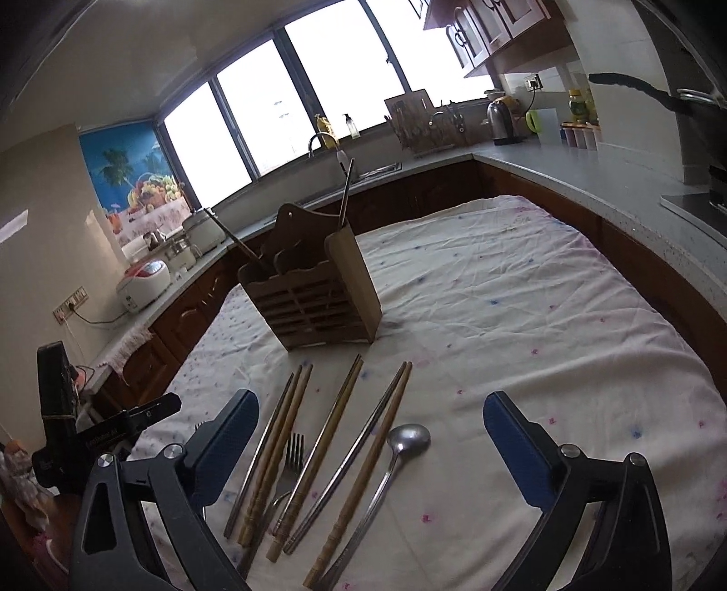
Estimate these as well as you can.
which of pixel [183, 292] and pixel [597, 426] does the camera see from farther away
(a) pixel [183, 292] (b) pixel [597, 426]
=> (a)
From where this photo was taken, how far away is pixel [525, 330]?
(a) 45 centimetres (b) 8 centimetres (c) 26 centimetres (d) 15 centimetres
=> (c)
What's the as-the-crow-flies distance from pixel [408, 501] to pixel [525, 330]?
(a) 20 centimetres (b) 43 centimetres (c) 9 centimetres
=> (a)
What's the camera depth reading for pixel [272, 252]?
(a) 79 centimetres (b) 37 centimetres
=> (b)
